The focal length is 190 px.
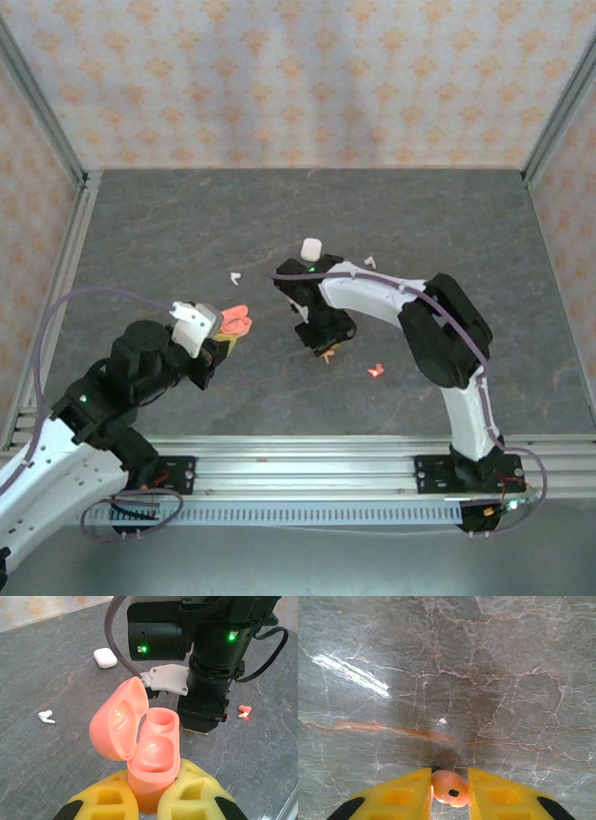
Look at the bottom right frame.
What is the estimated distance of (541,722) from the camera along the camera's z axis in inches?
3.40

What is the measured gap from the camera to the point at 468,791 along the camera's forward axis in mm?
91

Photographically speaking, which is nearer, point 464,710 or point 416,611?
point 416,611

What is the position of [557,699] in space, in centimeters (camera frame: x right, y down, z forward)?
(4.8, -0.4, 8.0)

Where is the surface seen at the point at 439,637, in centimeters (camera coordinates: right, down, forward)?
(-0.3, -2.5, 6.7)

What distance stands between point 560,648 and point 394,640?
6.1 cm

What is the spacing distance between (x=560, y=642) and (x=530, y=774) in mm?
72

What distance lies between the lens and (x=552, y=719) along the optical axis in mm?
86

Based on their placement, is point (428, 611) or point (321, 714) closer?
point (428, 611)

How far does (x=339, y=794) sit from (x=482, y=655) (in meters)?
0.11

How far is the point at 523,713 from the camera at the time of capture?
0.08m

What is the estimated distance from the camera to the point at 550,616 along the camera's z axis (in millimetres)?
63

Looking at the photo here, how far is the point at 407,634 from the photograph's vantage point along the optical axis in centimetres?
6.6

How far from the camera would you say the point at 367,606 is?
2.41 inches

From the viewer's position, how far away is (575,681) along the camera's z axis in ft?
0.25

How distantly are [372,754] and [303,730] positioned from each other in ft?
0.10

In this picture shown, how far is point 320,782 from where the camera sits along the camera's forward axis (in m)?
0.10

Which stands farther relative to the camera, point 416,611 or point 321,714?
point 321,714

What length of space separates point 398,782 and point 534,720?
65 mm

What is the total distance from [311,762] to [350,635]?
2.82 inches

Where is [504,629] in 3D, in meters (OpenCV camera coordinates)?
(0.020, -0.028, 0.065)
